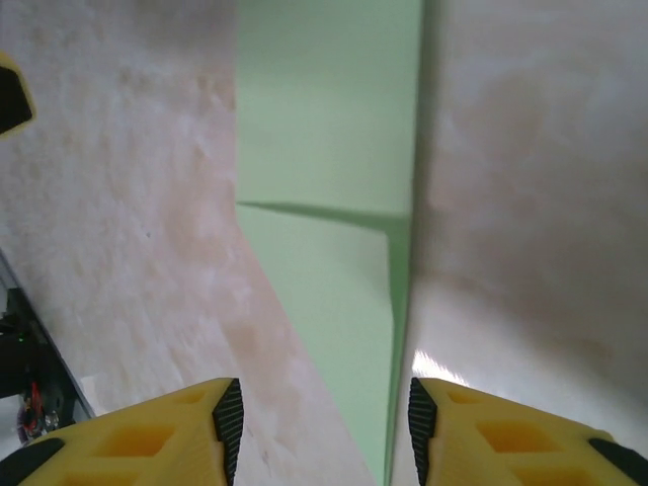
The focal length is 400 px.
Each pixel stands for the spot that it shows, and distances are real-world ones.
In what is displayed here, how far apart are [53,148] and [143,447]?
39.0 centimetres

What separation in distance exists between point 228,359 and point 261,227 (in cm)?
7.3

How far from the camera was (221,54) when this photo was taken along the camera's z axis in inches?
7.82

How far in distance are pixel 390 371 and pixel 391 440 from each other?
2.6cm

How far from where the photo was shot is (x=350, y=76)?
14.9 centimetres

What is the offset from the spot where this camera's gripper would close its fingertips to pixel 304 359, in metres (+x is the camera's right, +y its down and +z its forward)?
(-0.009, 0.013, 0.076)

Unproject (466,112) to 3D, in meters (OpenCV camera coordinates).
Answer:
(0.044, -0.041, 0.121)

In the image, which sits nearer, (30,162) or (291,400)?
(291,400)

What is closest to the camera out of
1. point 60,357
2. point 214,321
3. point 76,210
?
point 214,321

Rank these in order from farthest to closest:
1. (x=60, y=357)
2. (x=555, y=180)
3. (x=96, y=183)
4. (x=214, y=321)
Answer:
1. (x=60, y=357)
2. (x=96, y=183)
3. (x=214, y=321)
4. (x=555, y=180)

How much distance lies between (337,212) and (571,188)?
0.258 ft

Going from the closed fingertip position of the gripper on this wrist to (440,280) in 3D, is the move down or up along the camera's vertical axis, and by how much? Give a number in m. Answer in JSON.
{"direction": "up", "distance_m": 0.024}

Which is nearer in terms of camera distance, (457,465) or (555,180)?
(457,465)

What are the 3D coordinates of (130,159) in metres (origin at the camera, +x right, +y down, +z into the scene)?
(-0.131, -0.059, 0.267)

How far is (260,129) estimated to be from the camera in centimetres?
18.2

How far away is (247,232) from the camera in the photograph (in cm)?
19.1

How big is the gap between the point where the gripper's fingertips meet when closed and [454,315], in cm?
5.4

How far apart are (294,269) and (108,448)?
11.1 cm

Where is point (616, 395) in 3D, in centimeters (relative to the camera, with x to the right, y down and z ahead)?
(7.4, 3.8, 10.0)

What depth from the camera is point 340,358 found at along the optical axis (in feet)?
0.514

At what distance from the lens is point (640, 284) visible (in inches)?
3.77

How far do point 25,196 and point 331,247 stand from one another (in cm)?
43.1

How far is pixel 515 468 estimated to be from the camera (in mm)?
57

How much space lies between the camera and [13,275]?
18.68 inches

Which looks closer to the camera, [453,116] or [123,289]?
[453,116]

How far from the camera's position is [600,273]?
0.331ft

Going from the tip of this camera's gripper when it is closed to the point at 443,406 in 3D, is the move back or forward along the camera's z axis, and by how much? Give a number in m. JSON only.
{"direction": "back", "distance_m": 0.019}
